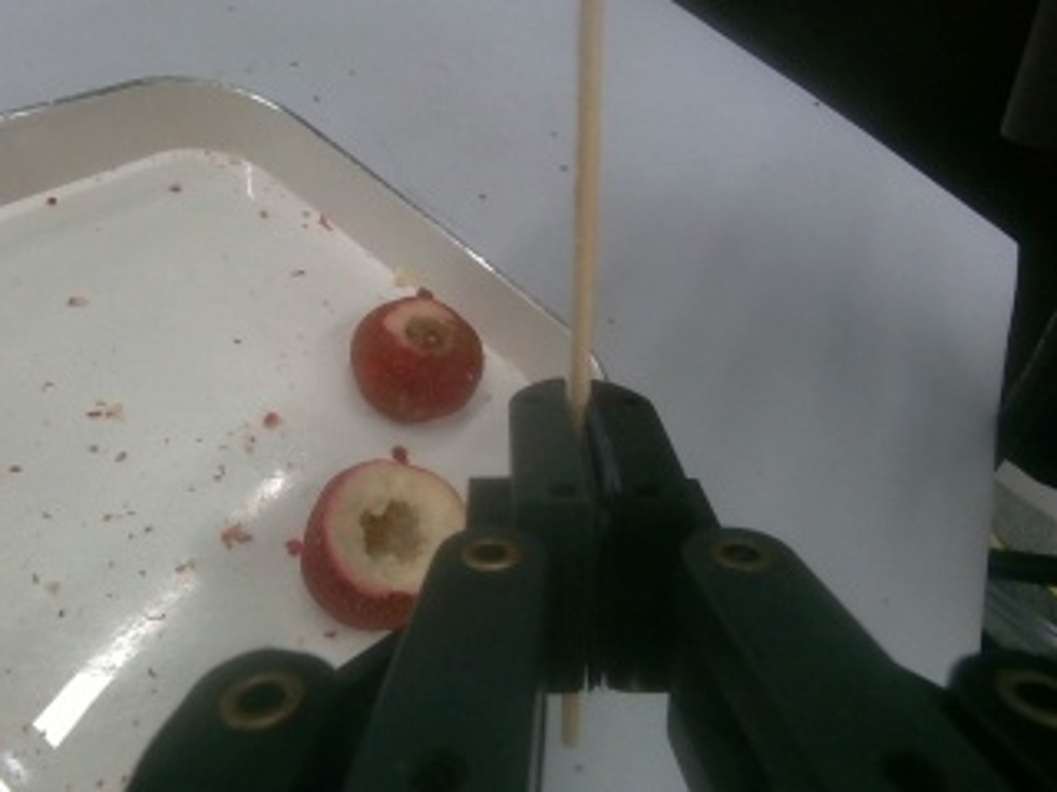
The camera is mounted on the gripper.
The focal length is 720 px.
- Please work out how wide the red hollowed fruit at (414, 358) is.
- The estimated width of the red hollowed fruit at (414, 358) is 0.029 m.
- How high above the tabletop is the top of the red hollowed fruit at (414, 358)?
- The top of the red hollowed fruit at (414, 358) is 0.023 m above the tabletop.
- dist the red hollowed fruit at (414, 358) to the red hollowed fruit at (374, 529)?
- As the crow flies, the red hollowed fruit at (414, 358) to the red hollowed fruit at (374, 529) is 0.043 m.
